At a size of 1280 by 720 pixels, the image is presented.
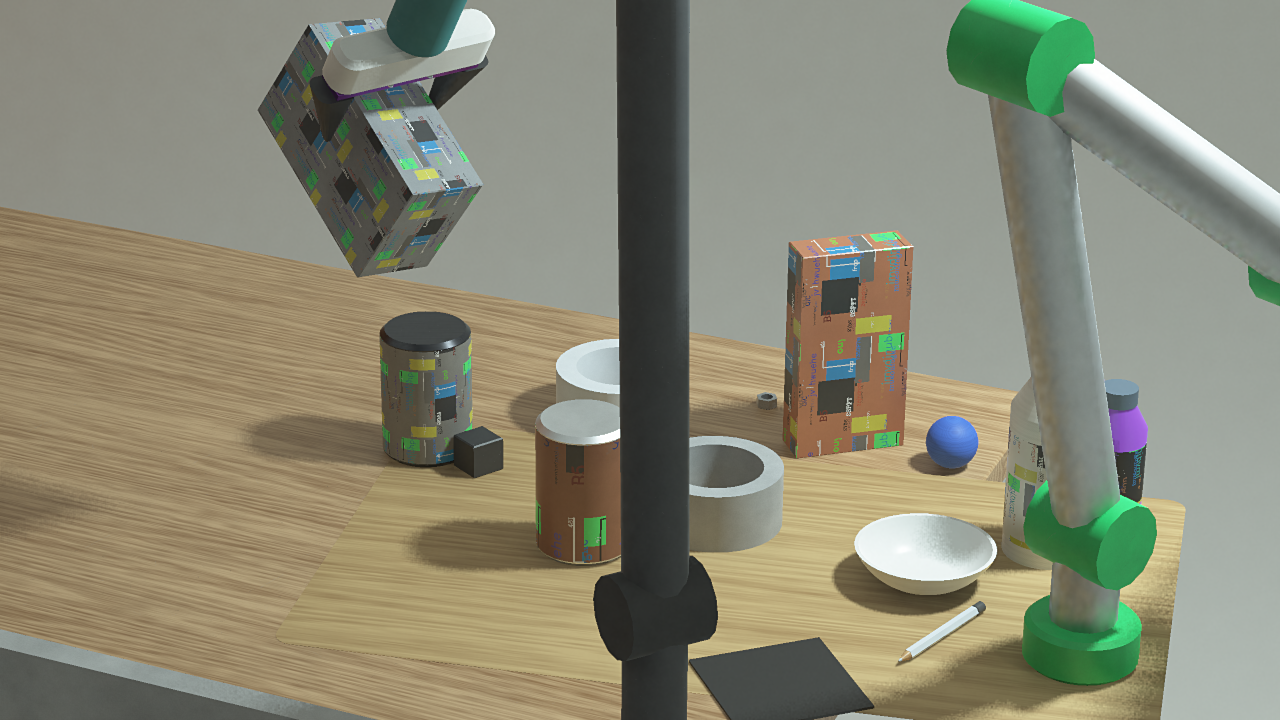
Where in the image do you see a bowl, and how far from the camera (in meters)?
[925, 552], 2.334 meters

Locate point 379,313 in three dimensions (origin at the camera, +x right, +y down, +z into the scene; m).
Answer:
(-0.236, -0.042, 2.752)

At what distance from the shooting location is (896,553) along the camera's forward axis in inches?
91.73

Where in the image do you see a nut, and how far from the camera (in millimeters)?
(766, 401), 2572 millimeters

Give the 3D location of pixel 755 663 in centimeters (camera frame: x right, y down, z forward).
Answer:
(8.3, 21.9, 218.6)

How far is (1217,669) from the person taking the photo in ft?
11.250

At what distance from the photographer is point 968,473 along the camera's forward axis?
97.25 inches

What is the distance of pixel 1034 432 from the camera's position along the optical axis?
228.0cm

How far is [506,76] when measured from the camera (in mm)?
5233

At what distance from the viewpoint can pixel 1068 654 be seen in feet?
7.067

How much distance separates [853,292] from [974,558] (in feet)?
0.844

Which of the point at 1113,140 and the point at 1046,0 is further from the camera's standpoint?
the point at 1046,0

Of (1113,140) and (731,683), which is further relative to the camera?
(731,683)

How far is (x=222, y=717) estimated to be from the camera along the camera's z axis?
6.325ft

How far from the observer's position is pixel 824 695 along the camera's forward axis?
2.147 m

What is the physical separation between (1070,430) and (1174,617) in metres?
1.518

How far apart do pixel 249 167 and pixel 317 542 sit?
254.2 centimetres

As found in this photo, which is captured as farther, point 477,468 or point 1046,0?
point 1046,0

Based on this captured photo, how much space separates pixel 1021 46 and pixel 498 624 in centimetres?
62.3
